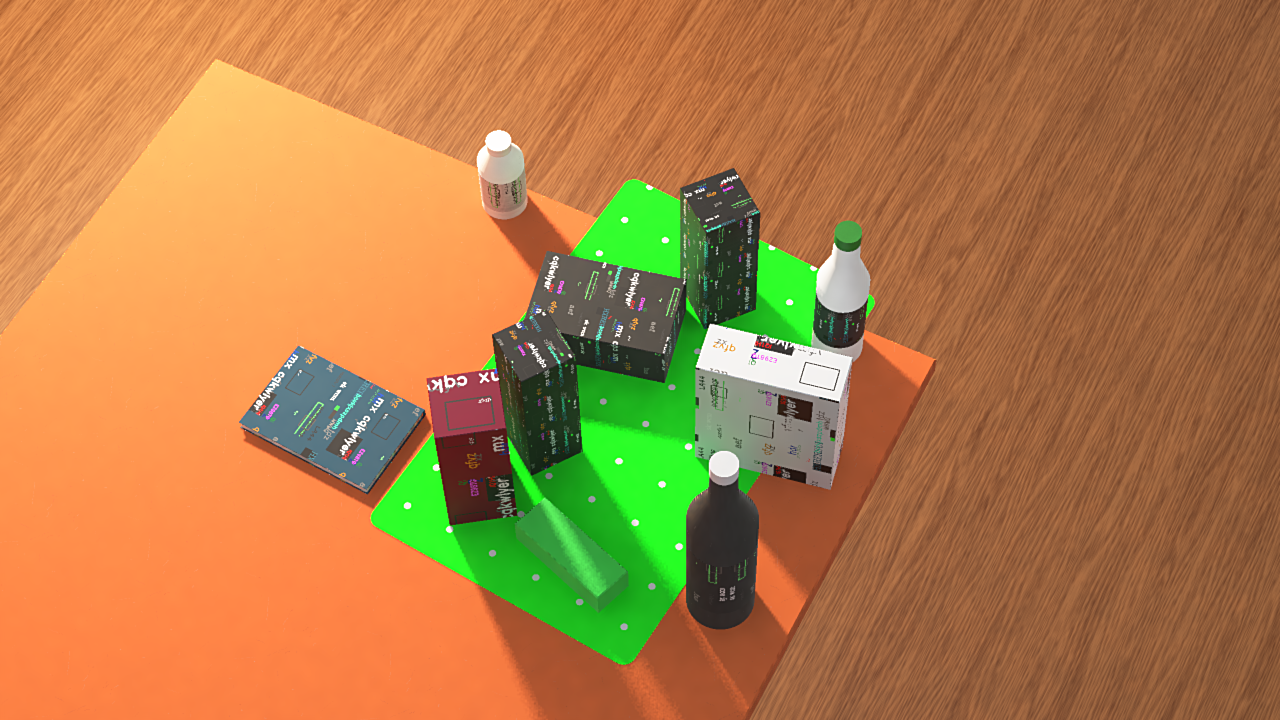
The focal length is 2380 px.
### Find the distance between the bottle at <721, 548> and the camera.
2.44 m.

### Which one's further back, the box at <472, 446> or the spot at pixel <24, 190>?
The spot at pixel <24, 190>.

### Find the depth of the spot at pixel <831, 147>.
4.06 m.

### What is the distance between the camera and the block at <571, 555>?
2.61 m.

### Give the depth of the spot at pixel <100, 386> relative to the camera.
2.78 m.

